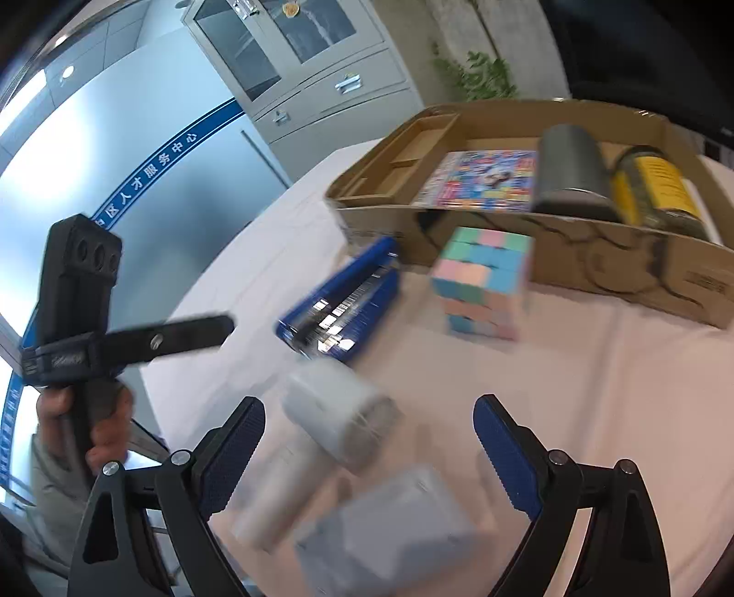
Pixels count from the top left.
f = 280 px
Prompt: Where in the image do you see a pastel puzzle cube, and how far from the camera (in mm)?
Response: <484, 282>, 187 mm

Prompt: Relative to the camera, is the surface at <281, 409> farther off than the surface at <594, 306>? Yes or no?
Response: Yes.

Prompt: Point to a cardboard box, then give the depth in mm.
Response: <597, 272>, 177 mm

